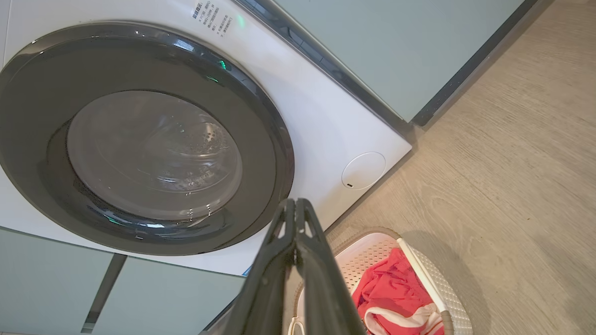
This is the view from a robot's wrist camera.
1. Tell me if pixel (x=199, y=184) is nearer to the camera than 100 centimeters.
yes
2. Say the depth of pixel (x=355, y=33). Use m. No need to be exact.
0.41 meters
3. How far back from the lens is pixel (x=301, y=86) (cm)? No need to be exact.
43 centimeters
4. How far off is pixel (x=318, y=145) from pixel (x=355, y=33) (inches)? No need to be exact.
8 inches
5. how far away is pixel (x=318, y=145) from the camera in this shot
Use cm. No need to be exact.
51 centimeters
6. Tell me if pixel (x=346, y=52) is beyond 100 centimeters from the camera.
no
